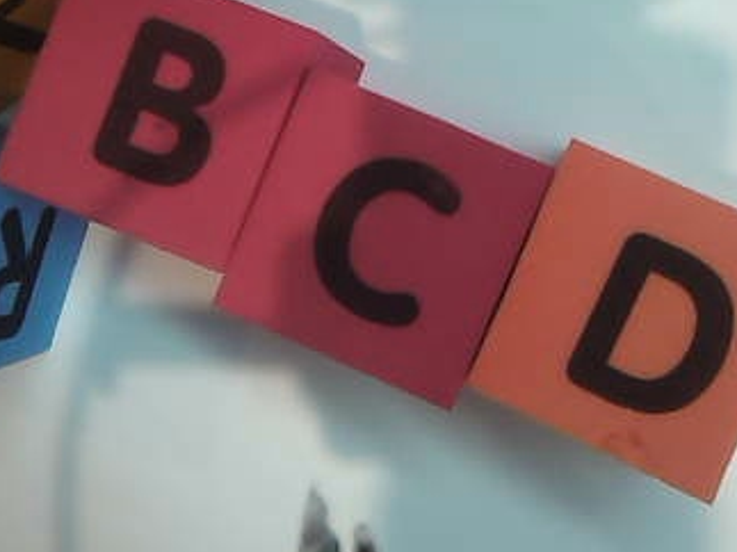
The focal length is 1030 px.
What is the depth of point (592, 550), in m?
0.239
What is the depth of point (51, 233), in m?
0.235
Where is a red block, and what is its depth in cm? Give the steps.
Location: (165, 83)
Edges: (40, 58), (268, 152)
Apparent size = √((268 − 40)² + (152 − 58)²) = 247 px
Real size ≈ 4.9 cm
Distance from the camera = focal length × real size ÷ apparent size = 1030 × 4.9 ÷ 247 = 20.4 cm
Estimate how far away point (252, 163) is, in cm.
19.9
